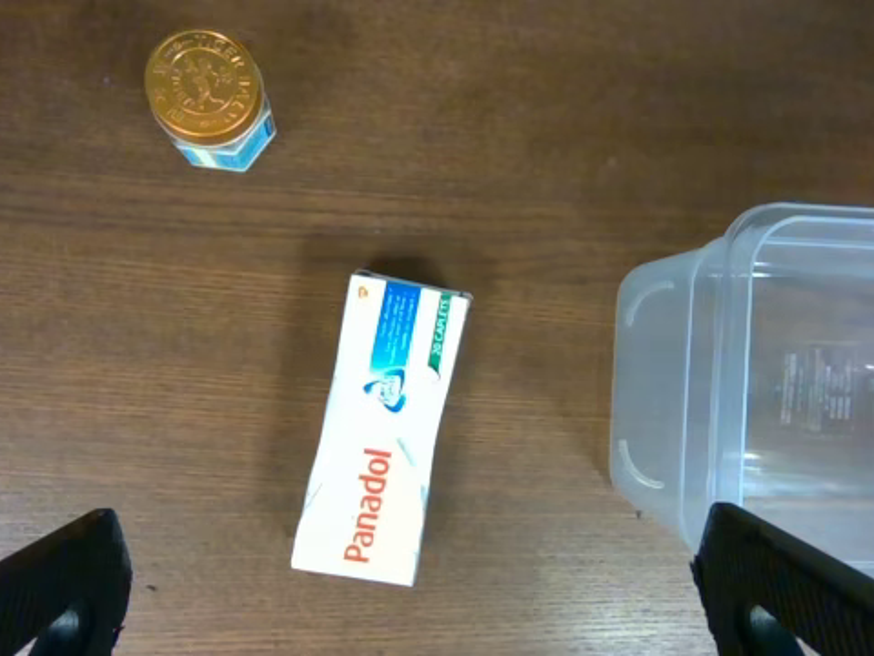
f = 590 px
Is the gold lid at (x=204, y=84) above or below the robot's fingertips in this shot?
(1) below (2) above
2
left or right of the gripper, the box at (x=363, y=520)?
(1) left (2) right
1
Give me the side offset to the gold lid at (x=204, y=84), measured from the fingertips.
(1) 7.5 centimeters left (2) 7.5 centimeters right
1
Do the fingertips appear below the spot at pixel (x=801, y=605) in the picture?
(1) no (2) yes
1
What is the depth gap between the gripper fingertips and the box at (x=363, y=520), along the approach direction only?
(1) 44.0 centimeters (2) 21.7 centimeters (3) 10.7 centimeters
3
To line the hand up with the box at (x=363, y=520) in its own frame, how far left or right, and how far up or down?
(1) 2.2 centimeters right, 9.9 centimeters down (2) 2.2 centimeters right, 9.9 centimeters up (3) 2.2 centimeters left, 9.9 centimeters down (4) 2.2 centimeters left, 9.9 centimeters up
3
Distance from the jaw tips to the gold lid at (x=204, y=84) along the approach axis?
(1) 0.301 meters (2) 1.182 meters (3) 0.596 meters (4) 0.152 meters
4
